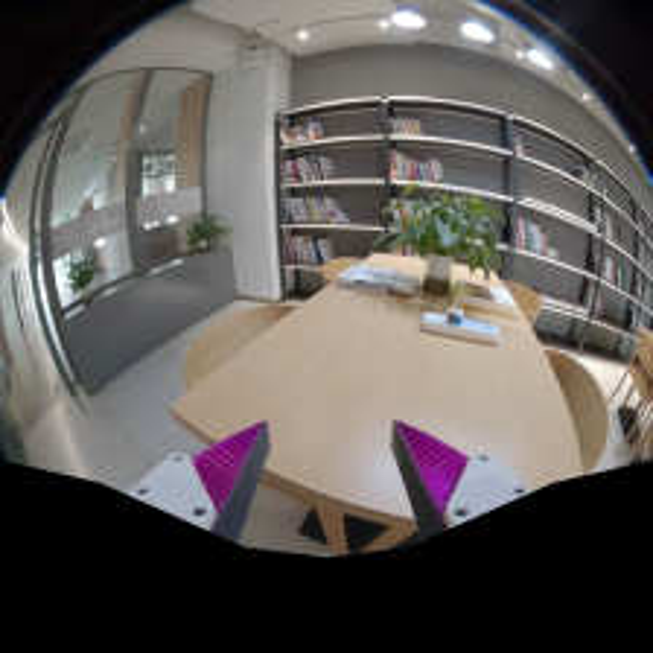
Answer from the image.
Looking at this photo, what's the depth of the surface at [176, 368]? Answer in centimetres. 167.6
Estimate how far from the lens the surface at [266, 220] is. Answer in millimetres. 2286
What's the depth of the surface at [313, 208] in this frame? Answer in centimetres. 224.5
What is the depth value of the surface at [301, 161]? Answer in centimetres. 204.8
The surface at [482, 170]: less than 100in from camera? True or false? True.
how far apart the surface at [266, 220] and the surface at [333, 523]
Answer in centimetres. 243.6
